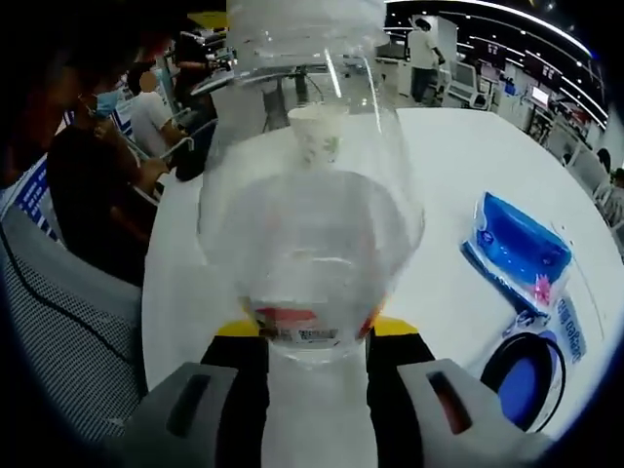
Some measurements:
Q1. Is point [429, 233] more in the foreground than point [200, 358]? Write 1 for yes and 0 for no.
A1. 0

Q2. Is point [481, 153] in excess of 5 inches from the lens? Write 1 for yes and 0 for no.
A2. 1

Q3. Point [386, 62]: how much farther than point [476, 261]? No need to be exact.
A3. 126 inches

